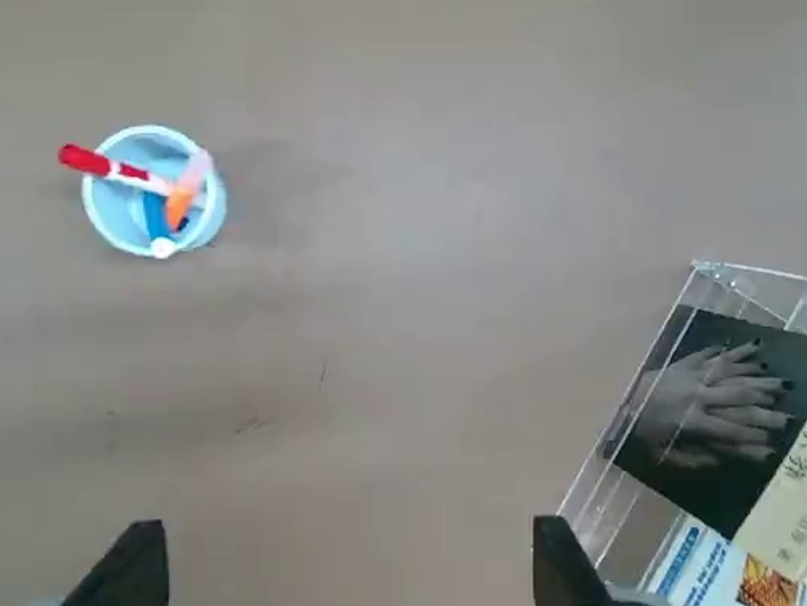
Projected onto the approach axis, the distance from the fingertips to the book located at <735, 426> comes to 0.322 m.
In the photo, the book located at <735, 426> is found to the right of the gripper.
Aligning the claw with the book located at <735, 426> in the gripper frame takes 0.278 m right and 0.080 m down.
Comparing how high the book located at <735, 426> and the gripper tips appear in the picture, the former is higher.
